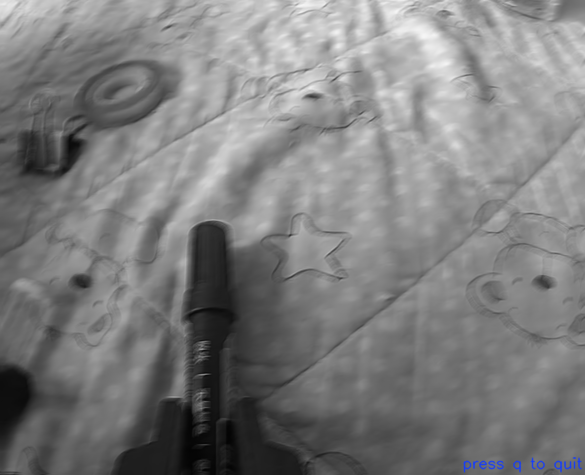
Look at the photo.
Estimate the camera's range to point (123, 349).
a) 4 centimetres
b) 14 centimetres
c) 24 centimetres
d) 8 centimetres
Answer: b) 14 centimetres
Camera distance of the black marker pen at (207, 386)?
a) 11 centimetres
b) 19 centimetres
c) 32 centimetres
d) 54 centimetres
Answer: a) 11 centimetres
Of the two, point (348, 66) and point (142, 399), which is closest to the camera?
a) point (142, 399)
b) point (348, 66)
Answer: a) point (142, 399)
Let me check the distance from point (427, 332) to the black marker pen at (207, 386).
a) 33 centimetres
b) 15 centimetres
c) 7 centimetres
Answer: c) 7 centimetres
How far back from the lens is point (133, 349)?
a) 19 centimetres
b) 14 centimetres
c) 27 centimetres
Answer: b) 14 centimetres
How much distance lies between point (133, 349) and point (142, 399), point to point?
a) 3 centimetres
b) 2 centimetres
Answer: b) 2 centimetres
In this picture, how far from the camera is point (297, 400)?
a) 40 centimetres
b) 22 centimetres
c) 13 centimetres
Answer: c) 13 centimetres
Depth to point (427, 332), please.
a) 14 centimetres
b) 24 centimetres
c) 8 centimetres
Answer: a) 14 centimetres
